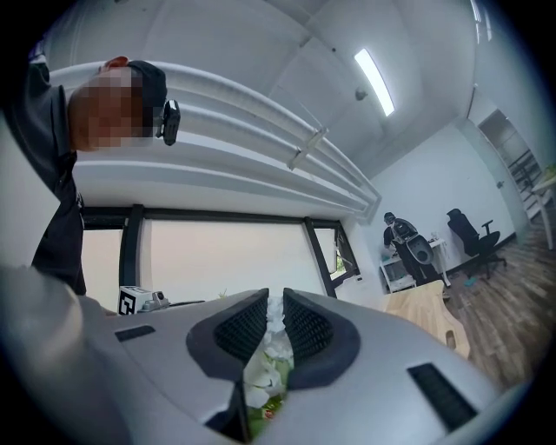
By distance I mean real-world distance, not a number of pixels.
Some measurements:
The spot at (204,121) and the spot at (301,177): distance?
0.93 m.
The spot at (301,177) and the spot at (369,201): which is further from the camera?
The spot at (369,201).
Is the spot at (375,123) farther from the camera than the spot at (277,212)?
Yes.
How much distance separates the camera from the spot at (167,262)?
0.68 m.
